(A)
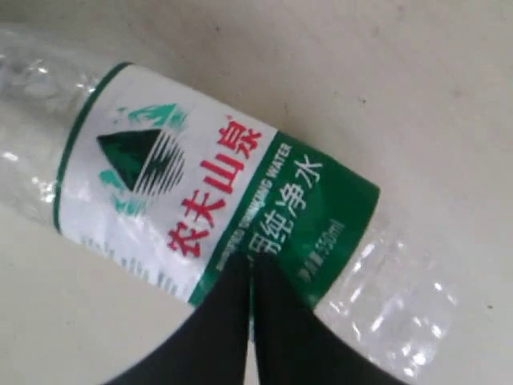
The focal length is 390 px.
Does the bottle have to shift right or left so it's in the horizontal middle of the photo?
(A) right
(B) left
(A) right
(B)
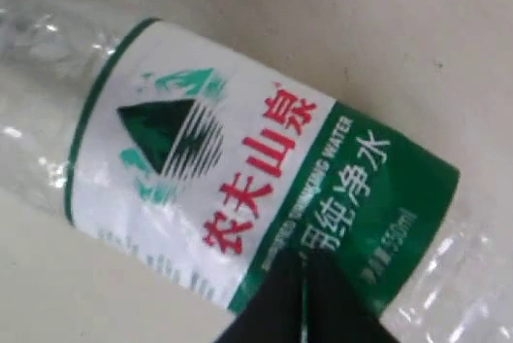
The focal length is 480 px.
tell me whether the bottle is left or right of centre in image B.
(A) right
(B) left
(B) left
